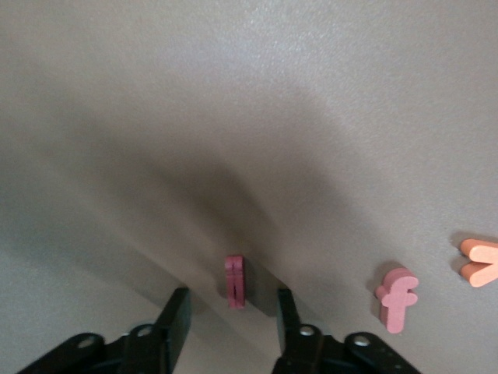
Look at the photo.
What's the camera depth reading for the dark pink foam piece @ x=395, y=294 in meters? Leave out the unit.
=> 0.142
